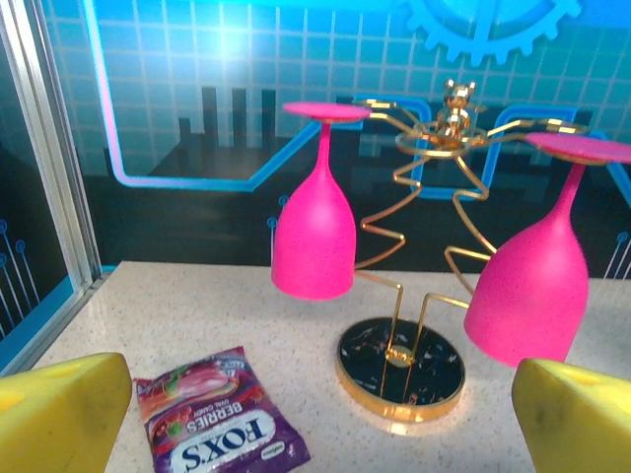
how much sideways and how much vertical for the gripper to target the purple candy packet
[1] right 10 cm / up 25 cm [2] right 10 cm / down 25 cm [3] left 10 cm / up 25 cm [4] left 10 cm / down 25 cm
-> 4
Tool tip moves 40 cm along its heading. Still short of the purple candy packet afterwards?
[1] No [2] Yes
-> 1
